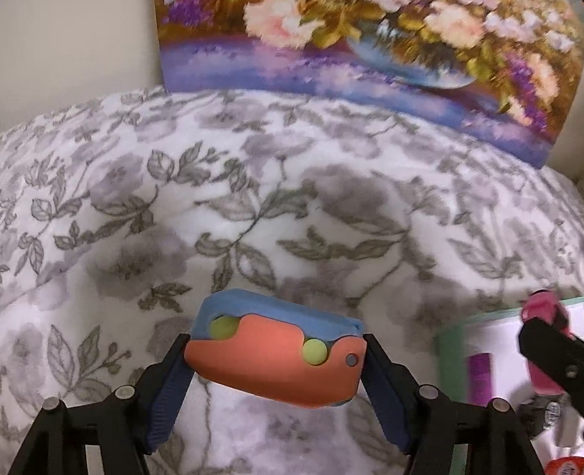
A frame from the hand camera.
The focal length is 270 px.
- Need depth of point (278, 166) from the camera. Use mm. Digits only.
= 226
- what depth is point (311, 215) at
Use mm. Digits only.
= 200
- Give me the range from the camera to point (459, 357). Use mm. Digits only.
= 125
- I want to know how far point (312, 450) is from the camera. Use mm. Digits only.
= 117
